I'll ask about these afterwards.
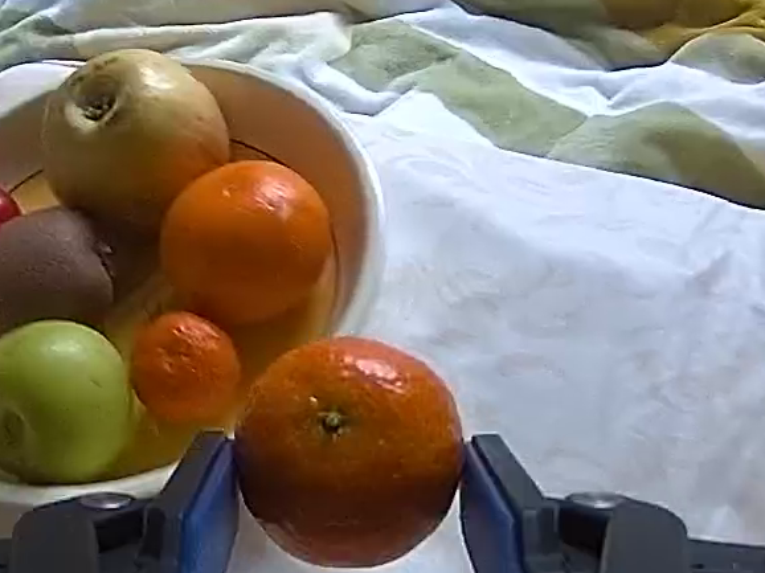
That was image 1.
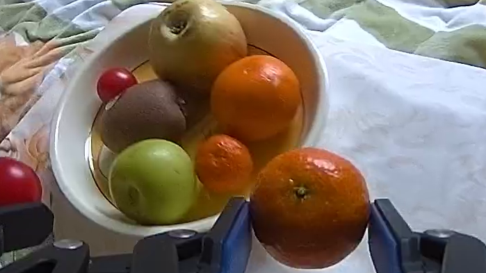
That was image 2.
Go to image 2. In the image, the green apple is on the left.
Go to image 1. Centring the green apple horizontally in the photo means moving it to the right.
